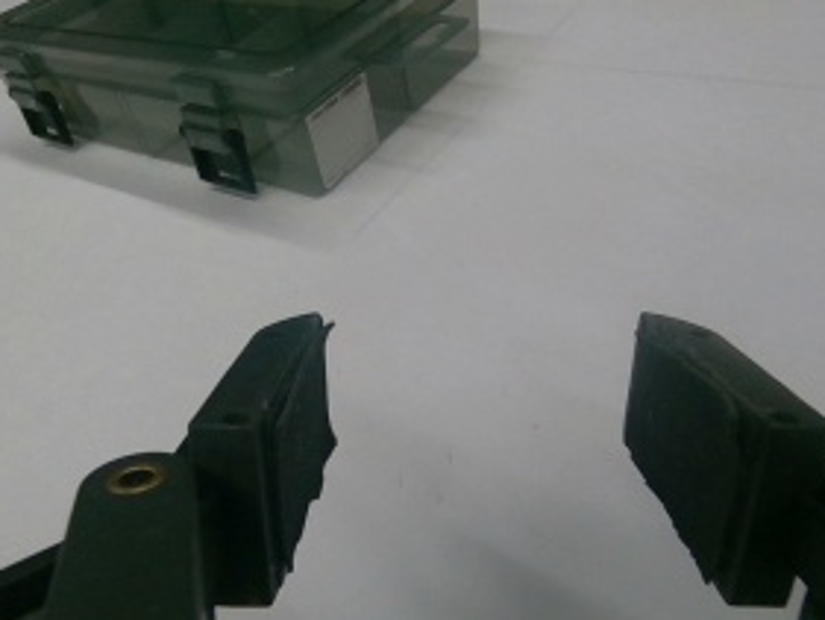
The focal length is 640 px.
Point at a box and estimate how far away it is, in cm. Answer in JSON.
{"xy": [248, 86], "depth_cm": 20.7}
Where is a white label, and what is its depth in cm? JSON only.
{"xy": [339, 121], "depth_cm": 22.7}
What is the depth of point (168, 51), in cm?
22.5
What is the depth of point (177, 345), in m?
0.194
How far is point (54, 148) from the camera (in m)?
0.299
